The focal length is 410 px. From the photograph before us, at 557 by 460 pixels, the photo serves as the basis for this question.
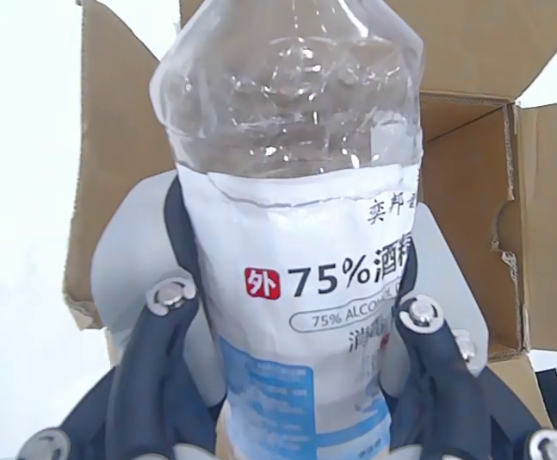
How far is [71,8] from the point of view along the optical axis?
440 millimetres

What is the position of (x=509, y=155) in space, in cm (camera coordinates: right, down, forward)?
(21.7, -7.0, 37.1)

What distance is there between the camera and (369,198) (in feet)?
0.278

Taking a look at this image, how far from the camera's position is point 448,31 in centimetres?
29.6

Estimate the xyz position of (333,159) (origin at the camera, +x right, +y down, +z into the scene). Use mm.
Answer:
(11, -14, 80)

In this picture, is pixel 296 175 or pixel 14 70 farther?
pixel 14 70

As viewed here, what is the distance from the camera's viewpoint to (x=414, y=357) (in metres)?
0.087

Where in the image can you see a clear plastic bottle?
(291, 167)

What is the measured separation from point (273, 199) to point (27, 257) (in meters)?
0.428

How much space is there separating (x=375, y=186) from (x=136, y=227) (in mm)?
62

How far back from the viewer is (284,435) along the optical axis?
0.114 meters

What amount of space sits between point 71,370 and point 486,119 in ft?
1.617

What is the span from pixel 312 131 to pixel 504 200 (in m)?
0.369

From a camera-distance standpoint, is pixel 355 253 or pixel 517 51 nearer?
pixel 355 253

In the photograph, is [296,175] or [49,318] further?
[49,318]

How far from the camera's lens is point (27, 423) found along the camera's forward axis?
16.47 inches

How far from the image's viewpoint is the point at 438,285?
0.103 m

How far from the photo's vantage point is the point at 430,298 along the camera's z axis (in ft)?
0.309
